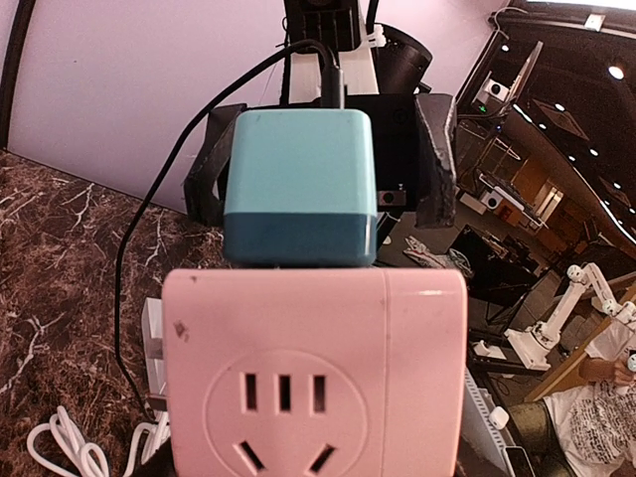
### What's the depth of the spot at pixel [304, 67] in this frame? (in cm) Write numbers in words.
sixteen centimetres

### Say the depth of the spot at pixel [341, 333]. (in cm) Write numbers in words.
six centimetres

### What's the spatial distance between the spot at pixel [360, 288] and the spot at pixel [341, 333]? (in cm) Write numbers in words.
one centimetre

### How far does the spot at pixel [300, 141] lie from the point of view of this shot? (in cm) Write numbers in words.
nine centimetres

### does the spot at pixel [360, 288] sit further than 3 centimetres away from the lens
Reply YES or NO.
YES

